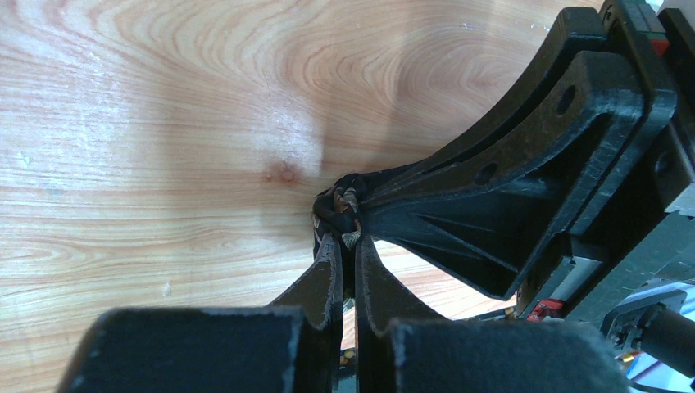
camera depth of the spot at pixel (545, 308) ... 13.0 centimetres
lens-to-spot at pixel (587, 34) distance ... 9.6 centimetres
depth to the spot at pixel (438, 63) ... 19.0 centimetres
